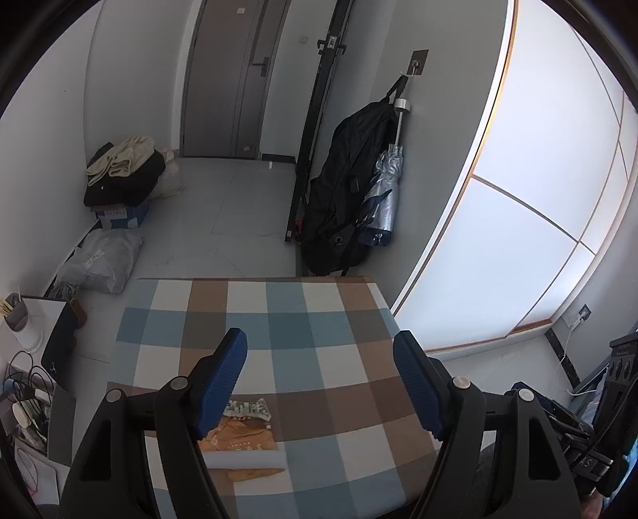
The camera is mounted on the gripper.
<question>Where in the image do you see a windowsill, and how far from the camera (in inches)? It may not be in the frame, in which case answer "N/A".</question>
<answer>N/A</answer>
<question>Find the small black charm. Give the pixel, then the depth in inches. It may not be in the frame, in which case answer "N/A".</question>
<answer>N/A</answer>
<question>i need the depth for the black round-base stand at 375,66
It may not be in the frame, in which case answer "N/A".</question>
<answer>N/A</answer>
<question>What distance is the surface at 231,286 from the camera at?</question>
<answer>Roughly 15.0 inches</answer>
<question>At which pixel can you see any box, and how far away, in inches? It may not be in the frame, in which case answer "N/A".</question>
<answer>122,216, 39.2 inches</answer>
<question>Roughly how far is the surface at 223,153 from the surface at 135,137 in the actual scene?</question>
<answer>Roughly 50.6 inches</answer>
